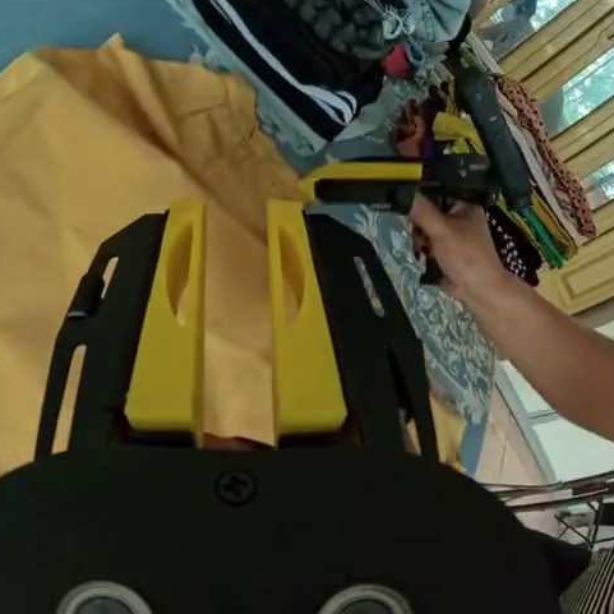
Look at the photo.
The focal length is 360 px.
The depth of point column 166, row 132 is 29.1 cm.
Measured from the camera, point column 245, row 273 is 31.9 cm away.
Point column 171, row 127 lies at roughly 29.3 cm from the camera.
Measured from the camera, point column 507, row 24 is 109.5 cm away.
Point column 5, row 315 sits 18.2 cm from the camera.
